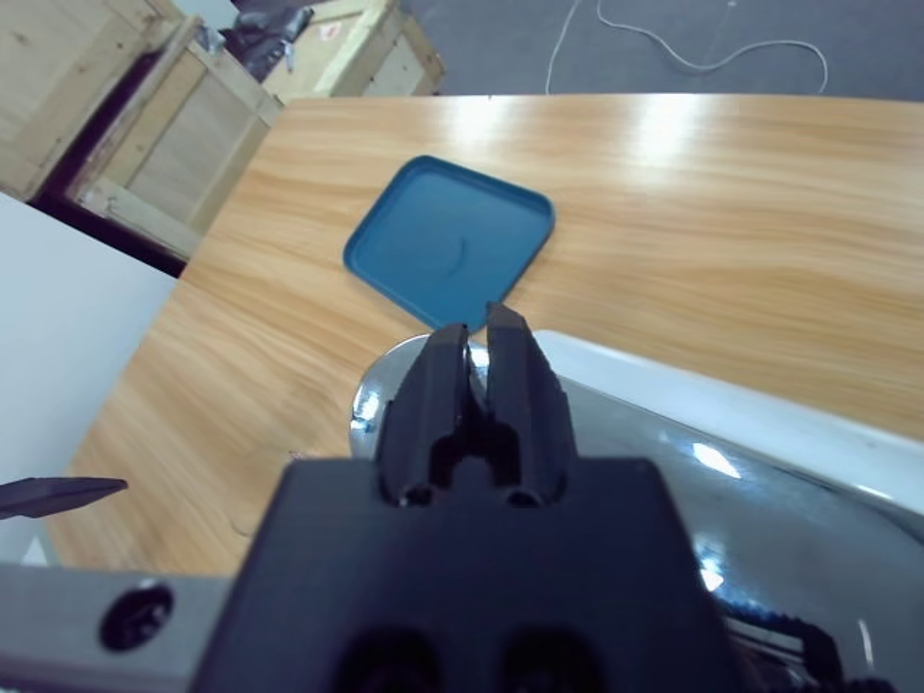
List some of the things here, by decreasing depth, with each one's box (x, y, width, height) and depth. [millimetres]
wooden crate: [263, 0, 182, 103], 1069 mm
wooden crate: [65, 17, 217, 243], 828 mm
wooden crate: [0, 0, 176, 201], 647 mm
blue square tray: [344, 156, 210, 175], 467 mm

